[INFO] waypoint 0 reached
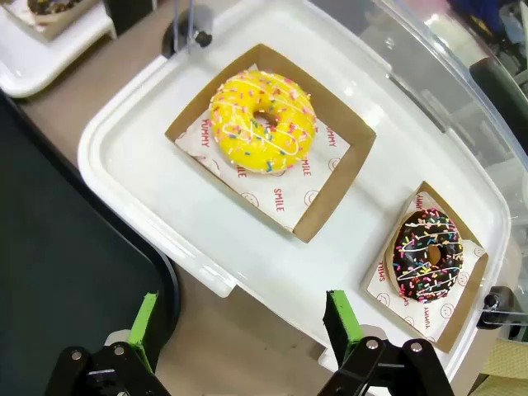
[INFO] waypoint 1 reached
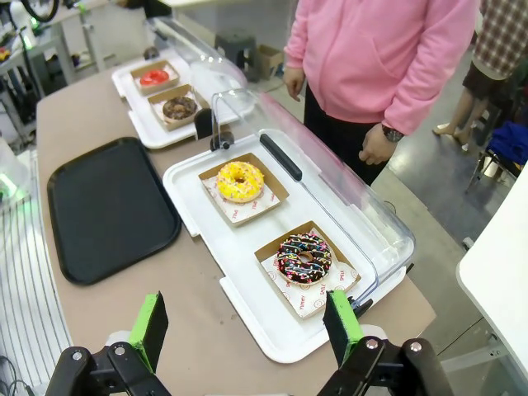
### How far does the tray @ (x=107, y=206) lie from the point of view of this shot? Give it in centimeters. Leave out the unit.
57.9

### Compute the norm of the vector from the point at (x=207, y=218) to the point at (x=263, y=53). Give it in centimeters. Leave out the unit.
243.4

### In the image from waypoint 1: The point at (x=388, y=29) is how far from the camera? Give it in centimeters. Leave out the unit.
54.8

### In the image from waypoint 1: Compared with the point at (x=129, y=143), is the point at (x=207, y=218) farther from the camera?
no

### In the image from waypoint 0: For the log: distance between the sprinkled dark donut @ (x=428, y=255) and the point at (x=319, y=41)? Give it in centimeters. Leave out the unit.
25.9

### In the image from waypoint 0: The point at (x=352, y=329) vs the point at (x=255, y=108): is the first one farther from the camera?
no

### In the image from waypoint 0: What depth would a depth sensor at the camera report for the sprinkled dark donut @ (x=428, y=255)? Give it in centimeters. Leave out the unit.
25.3

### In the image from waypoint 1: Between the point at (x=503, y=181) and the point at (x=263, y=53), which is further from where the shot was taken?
point at (x=263, y=53)

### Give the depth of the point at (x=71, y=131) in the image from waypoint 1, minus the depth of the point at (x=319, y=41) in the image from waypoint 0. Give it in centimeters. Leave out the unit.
41.5

